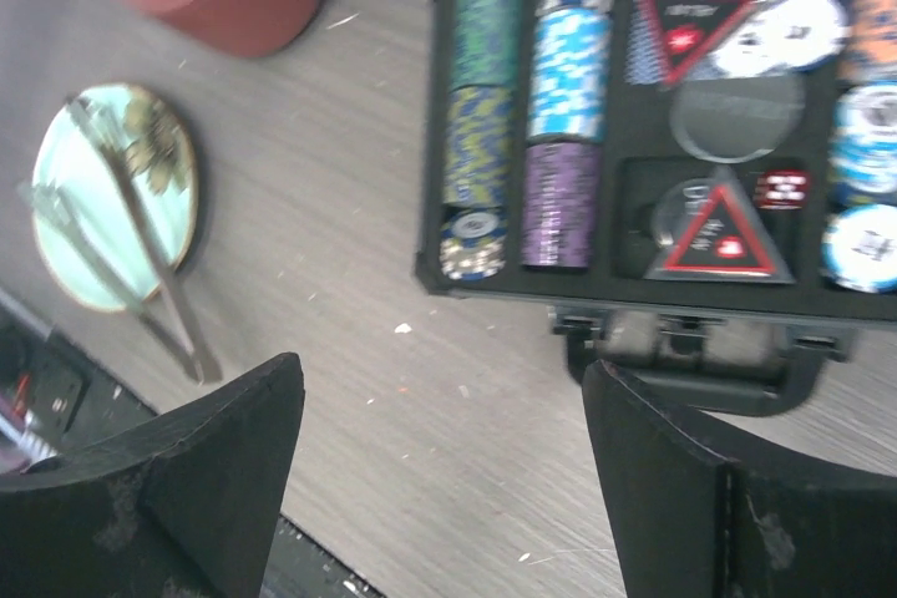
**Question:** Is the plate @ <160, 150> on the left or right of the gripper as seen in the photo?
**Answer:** That's left.

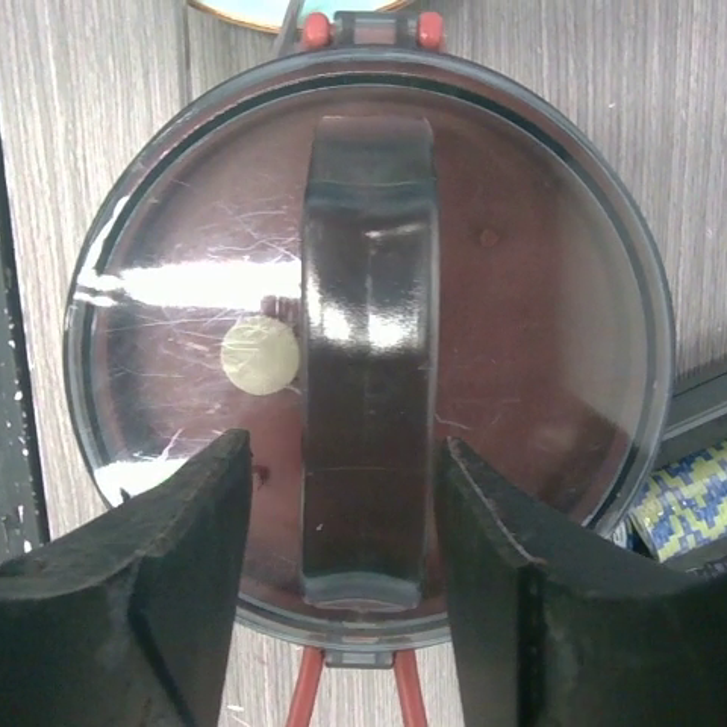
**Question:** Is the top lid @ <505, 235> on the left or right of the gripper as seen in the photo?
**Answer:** That's right.

